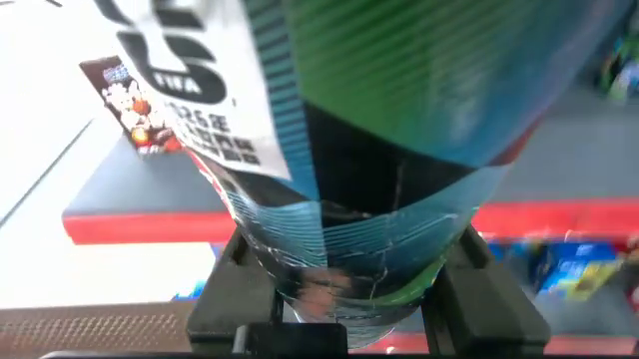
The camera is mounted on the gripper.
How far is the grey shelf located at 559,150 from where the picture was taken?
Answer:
38.0cm
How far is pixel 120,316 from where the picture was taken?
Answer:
33.5cm
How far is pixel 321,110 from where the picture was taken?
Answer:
3.8cm
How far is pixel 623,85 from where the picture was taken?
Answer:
41.9cm
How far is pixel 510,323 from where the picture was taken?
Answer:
6.8cm
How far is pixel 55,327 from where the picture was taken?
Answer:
33.5cm
